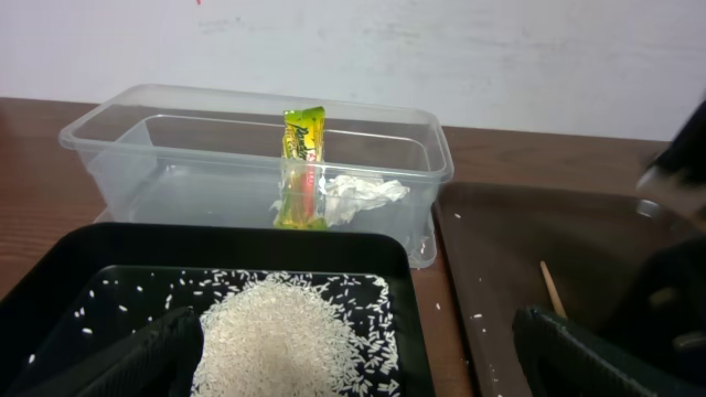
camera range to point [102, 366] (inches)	2.5
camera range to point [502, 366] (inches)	10.2
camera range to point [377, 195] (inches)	11.6
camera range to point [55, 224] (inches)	13.6
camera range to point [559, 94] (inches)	23.3
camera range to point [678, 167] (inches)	7.8
